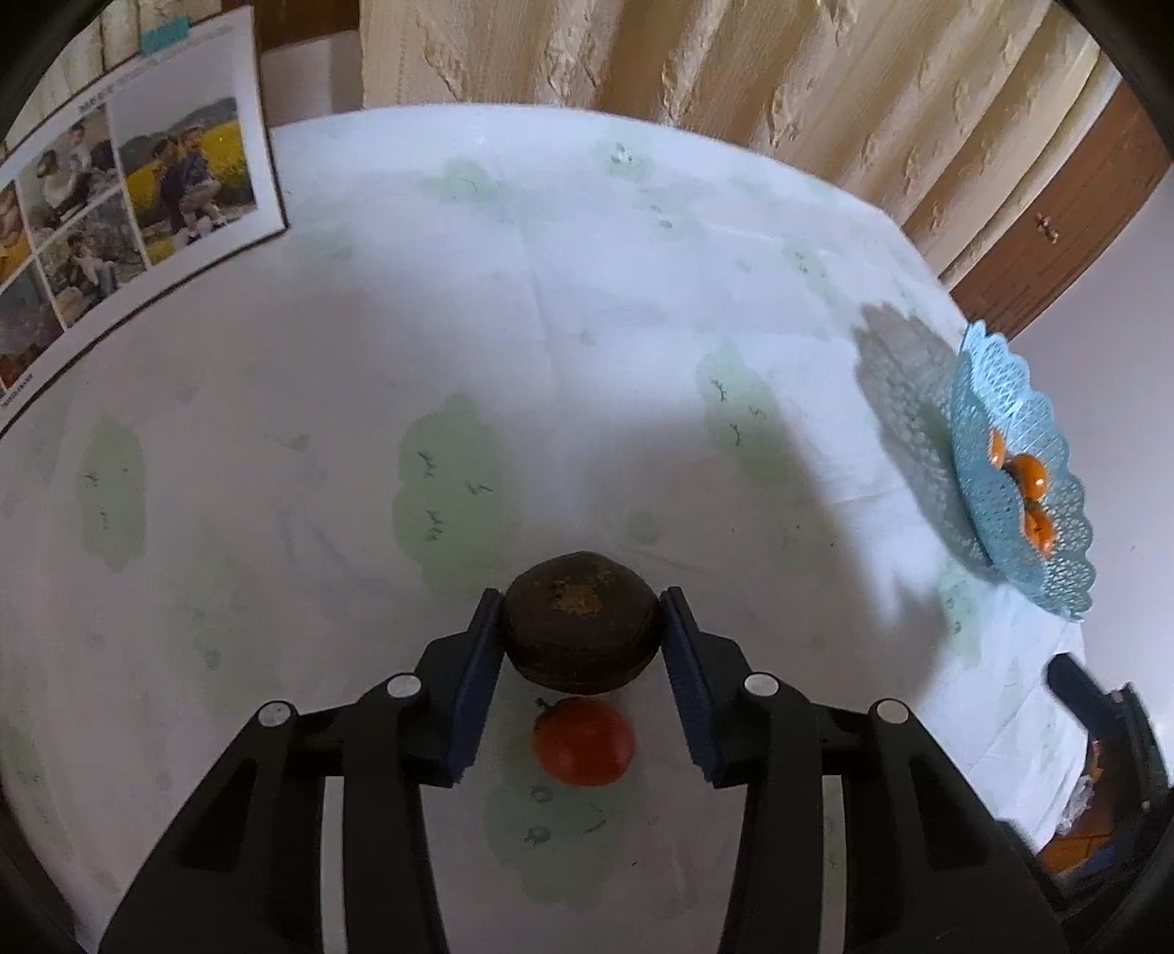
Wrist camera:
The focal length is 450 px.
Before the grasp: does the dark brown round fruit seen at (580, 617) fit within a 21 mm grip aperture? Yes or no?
No

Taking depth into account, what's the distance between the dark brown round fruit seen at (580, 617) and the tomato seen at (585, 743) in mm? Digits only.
36

